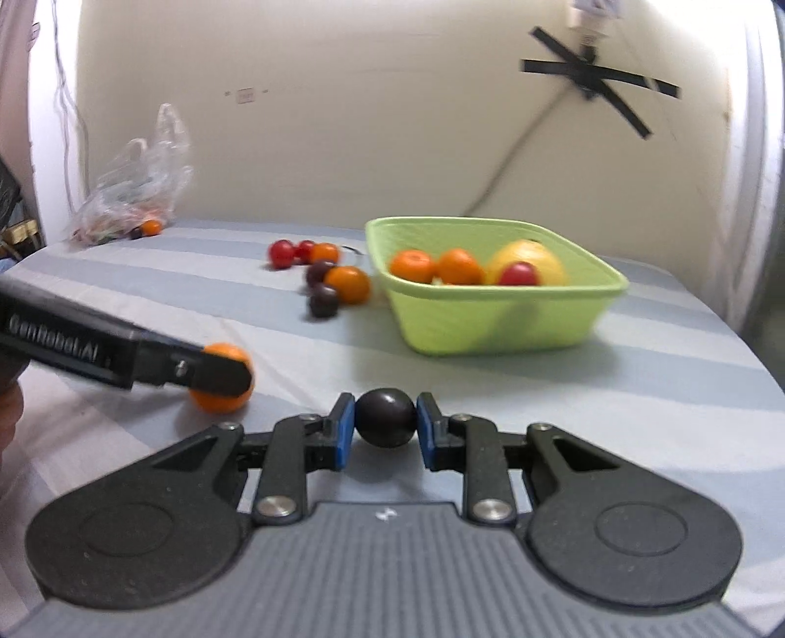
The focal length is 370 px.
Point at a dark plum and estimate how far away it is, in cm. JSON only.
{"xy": [385, 425], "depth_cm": 12.6}
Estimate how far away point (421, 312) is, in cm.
19.4
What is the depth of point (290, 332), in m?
0.245
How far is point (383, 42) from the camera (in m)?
0.389
